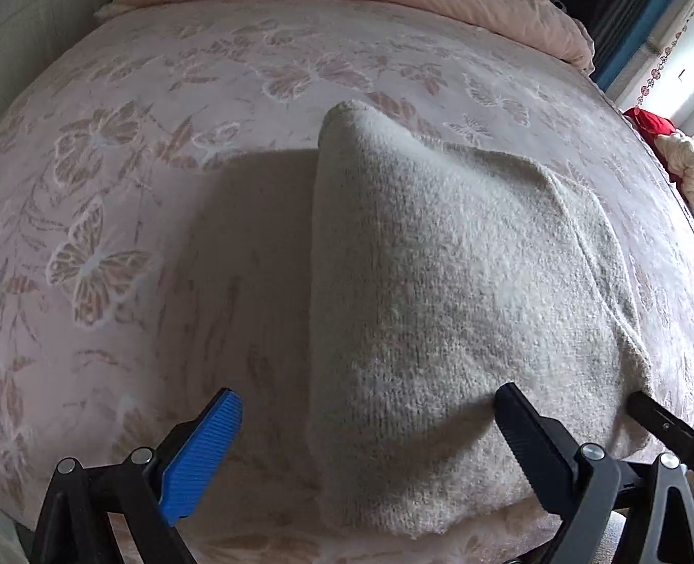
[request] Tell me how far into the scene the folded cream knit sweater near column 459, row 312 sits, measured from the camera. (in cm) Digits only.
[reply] 12
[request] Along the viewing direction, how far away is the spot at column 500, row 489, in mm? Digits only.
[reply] 100
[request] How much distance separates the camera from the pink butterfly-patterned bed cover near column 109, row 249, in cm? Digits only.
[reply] 18
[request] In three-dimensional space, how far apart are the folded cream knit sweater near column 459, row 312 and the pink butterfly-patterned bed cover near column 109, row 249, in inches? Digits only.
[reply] 9
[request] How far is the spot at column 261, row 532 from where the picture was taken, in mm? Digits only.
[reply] 121
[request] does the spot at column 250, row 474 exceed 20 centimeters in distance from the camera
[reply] No
